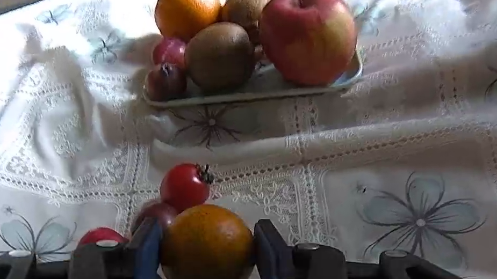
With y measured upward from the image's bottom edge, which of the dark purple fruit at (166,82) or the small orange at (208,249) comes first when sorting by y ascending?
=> the small orange
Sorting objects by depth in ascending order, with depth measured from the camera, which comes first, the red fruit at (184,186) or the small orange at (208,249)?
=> the small orange
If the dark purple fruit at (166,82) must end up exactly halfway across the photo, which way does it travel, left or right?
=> right
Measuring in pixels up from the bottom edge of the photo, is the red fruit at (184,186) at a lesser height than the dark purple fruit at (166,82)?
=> yes
